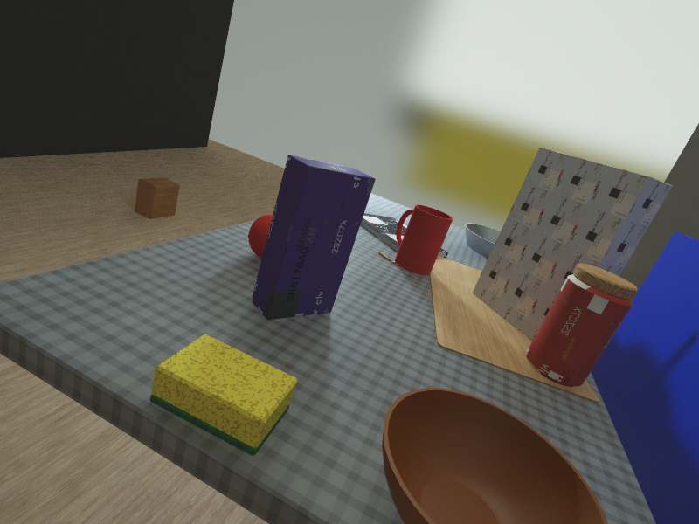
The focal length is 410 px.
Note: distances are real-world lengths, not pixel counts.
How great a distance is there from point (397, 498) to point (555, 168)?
21.44 inches

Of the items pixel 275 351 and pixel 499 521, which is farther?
pixel 275 351

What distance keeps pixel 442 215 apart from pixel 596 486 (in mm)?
489

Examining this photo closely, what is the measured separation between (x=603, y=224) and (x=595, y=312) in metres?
0.136

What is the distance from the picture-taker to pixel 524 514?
0.936 ft

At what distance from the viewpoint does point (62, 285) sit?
15.11 inches

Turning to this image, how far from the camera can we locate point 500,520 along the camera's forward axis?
0.285 meters

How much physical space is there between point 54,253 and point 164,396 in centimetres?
203.0

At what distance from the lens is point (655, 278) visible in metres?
1.110

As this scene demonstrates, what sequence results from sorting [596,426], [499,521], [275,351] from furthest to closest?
1. [596,426]
2. [275,351]
3. [499,521]

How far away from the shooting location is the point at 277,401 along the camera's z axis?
0.935 ft

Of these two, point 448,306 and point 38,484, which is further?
point 38,484

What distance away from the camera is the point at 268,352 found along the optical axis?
0.387 m

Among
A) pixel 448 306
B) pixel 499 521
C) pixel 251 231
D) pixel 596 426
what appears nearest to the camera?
pixel 499 521

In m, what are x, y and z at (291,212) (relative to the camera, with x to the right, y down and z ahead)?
(-0.058, -0.049, 0.402)

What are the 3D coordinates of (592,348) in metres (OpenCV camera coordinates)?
(0.288, 0.102, 0.480)

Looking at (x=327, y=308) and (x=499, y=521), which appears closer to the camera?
(x=499, y=521)

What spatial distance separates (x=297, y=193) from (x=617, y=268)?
0.451 metres

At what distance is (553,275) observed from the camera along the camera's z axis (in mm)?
589

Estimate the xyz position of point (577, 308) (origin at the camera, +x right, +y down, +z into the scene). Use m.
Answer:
(0.269, 0.055, 0.478)

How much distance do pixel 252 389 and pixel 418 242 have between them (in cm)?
48.1

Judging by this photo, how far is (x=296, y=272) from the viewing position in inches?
17.02

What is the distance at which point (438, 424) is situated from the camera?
1.057 ft
